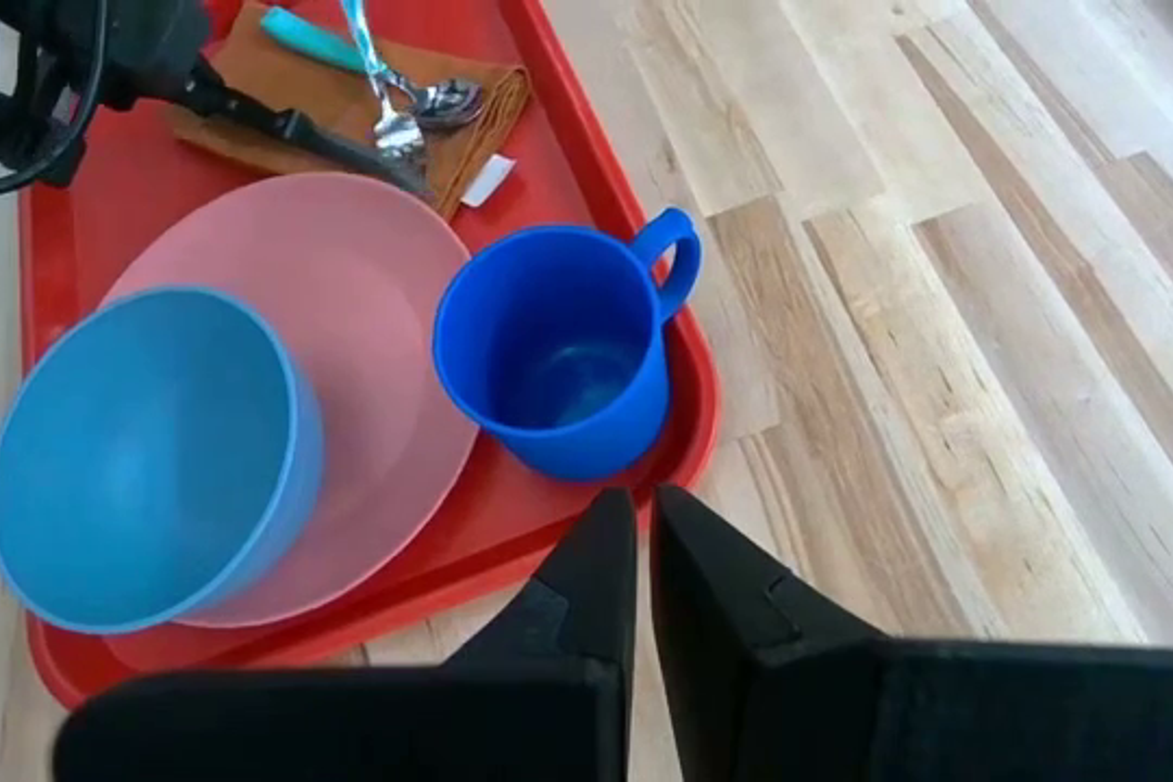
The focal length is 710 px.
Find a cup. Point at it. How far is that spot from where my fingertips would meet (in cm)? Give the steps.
Where the fingertips would meet: at (635, 513), depth ≈ 10.9 cm
Cup: at (559, 311), depth ≈ 31.8 cm
Forward = object depth - fingertip depth = 31.8 - 10.9 = 20.9 cm
Right of the fingertips ≈ -1.4 cm
Down from the fingertips ≈ -5.5 cm
Straight-line distance = √(forward² + right² + down²) = √(20.9² + (-1.4)² + (-5.5)²) = 21.7 cm
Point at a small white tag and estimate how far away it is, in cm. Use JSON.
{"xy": [496, 172], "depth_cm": 39.7}
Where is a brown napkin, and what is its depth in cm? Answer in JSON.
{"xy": [268, 72], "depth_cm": 46.1}
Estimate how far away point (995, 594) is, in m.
0.28
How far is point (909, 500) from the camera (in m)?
0.30
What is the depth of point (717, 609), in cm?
6.7
